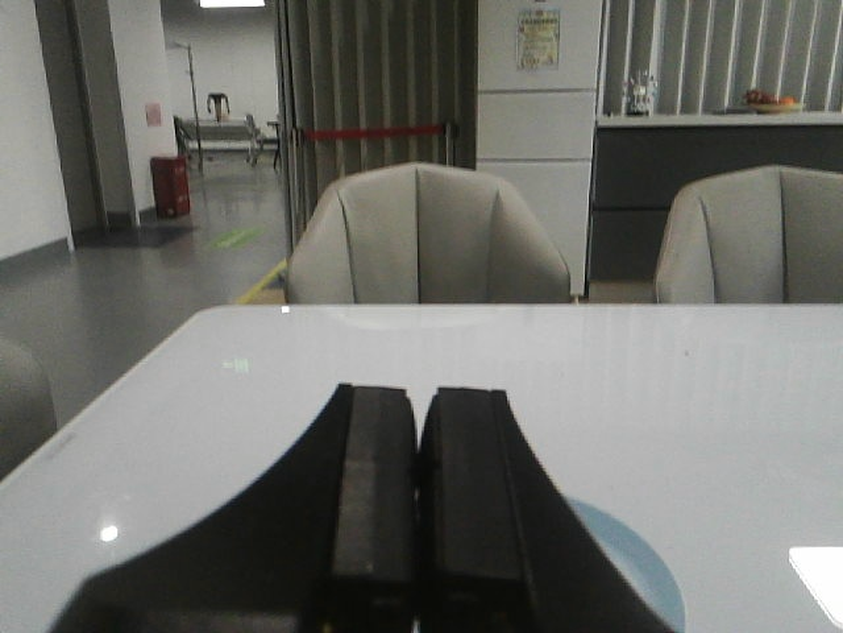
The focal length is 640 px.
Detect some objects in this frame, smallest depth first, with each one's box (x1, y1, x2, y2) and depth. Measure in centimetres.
light blue plate: [569, 500, 685, 633]; 39.1 cm
beige upholstered chair: [0, 338, 57, 479]; 70.6 cm
beige upholstered chair: [655, 166, 843, 303]; 104.5 cm
beige upholstered chair: [287, 164, 570, 303]; 114.9 cm

